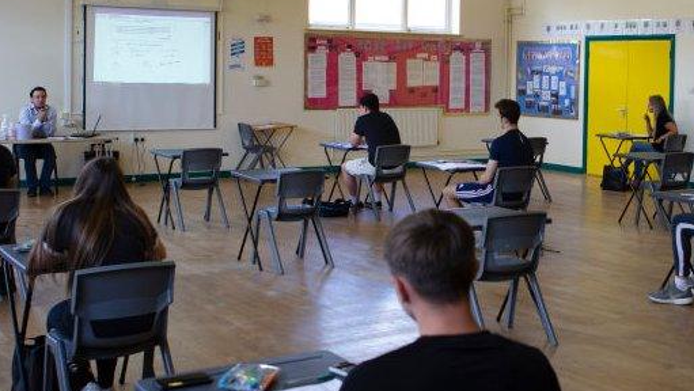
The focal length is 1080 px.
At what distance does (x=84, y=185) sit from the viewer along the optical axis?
428cm

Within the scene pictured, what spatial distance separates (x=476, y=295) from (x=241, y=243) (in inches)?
119

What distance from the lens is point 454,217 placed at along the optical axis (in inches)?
82.9

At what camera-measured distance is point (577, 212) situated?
1097cm

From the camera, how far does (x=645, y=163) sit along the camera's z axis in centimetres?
1121

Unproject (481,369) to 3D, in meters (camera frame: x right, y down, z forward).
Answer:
(0.23, 0.30, 1.86)

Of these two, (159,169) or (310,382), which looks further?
(159,169)

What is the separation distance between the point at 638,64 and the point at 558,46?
163cm

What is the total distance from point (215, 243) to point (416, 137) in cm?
699

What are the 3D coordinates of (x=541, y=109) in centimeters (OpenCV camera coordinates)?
(283, -126, 1554)

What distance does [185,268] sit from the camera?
787 cm

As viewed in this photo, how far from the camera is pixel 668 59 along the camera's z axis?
43.6 feet

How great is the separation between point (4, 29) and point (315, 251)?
5.65 metres

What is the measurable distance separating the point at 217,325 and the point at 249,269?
5.44 ft

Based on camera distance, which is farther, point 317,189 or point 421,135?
point 421,135

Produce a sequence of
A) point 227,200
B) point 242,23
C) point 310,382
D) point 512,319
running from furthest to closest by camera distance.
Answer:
point 242,23 → point 227,200 → point 512,319 → point 310,382

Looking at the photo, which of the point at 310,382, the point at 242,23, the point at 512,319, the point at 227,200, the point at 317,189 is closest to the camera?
the point at 310,382

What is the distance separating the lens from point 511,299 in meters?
6.11

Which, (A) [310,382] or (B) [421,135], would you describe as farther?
(B) [421,135]

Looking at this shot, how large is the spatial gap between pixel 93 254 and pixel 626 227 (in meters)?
6.75

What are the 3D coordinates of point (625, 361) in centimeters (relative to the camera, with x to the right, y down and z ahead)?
(141, 85, 536)

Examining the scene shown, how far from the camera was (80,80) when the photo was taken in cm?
1289

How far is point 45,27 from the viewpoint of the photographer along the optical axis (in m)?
12.6
